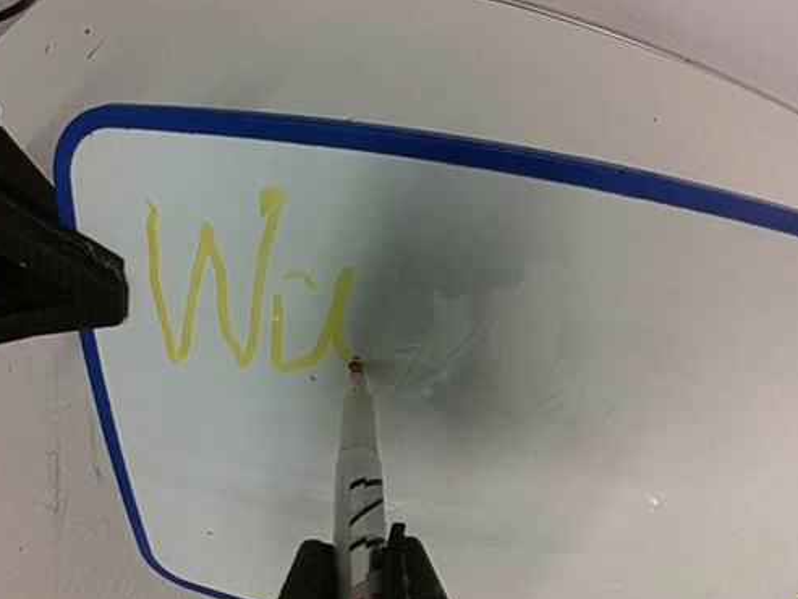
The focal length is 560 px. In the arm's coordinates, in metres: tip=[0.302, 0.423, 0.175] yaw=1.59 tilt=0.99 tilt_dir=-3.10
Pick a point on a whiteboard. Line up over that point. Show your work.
Whiteboard: at (596, 379)
Where the gripper would land: (373, 571)
Gap right in the picture ≈ 0.059 m
Gap up in the picture ≈ 0.043 m
Picture right, in the arm's axes = (cos(yaw), sin(yaw)) = (cos(1.59), sin(1.59)) = (-0.019, 1.000)
Picture up, in the arm's axes = (-sin(yaw), cos(yaw)) = (-1.000, -0.019)
Move = gap right · picture right + gap up · picture up = 0.059 · (-0.019, 1.000) + 0.043 · (-1.000, -0.019) = (-0.044, 0.058) m
Target = tip + move = (0.302, 0.423) + (-0.044, 0.058) = (0.258, 0.481) m
Distance to move = √((-0.044)² + 0.058²) = 0.073 m
Lined up to begin with (within 0.02 m)? 0.073 ≥ 0.02, so no
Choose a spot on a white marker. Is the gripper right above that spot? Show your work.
White marker: at (356, 462)
Where the gripper would land: (373, 571)
Gap right in the picture ≈ -0.004 m
Gap up in the picture ≈ 0.021 m
Picture right, in the arm's axes = (cos(yaw), sin(yaw)) = (cos(1.59), sin(1.59)) = (-0.019, 1.000)
Picture up, in the arm's axes = (-sin(yaw), cos(yaw)) = (-1.000, -0.019)
Move = gap right · picture right + gap up · picture up = -0.004 · (-0.019, 1.000) + 0.021 · (-1.000, -0.019) = (-0.021, -0.004) m
Target = tip + move = (0.302, 0.423) + (-0.021, -0.004) = (0.281, 0.419) m
Distance to move = √((-0.021)² + (-0.004)²) = 0.021 m
Lined up (within 0.02 m)? 0.021 ≥ 0.02, so no
